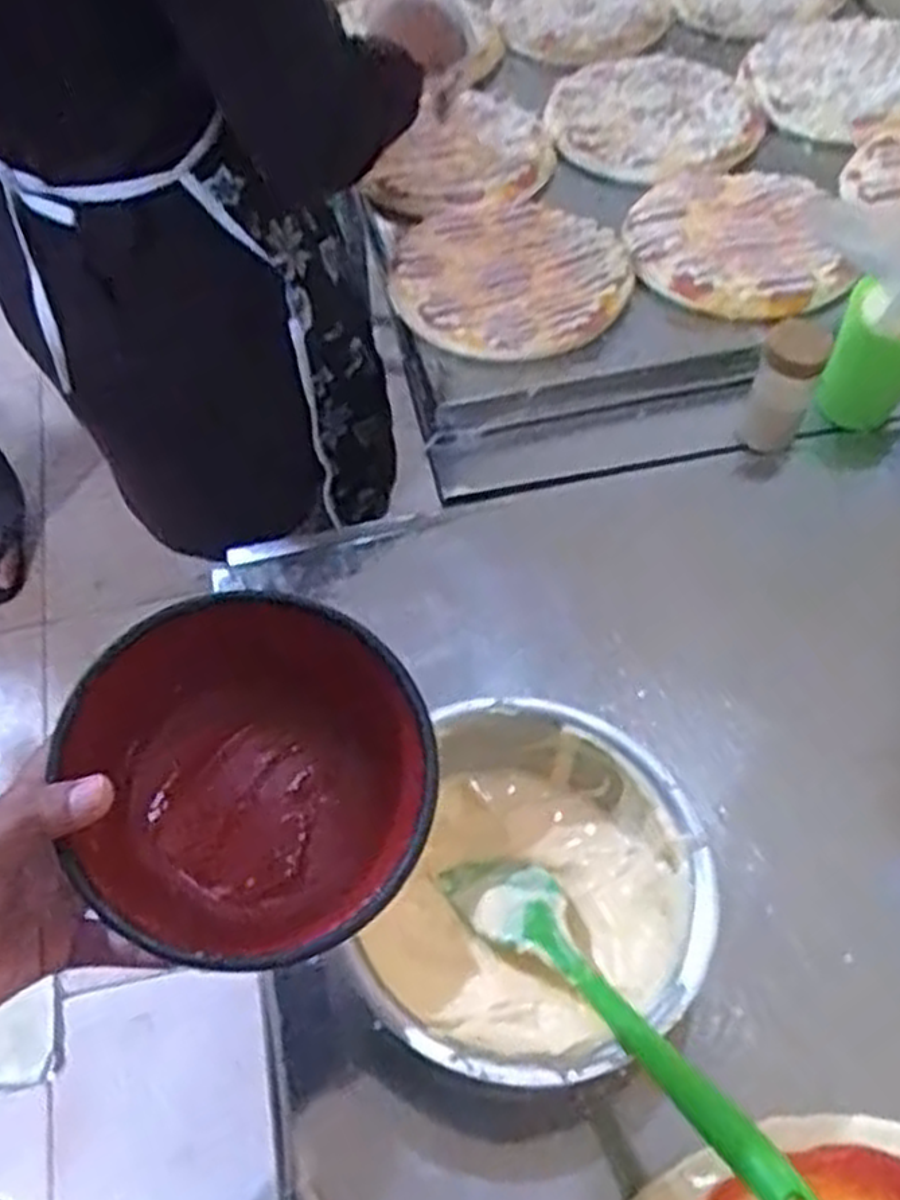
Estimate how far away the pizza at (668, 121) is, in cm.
104.2
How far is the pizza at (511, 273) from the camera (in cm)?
89.5
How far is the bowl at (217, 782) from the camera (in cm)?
41.4
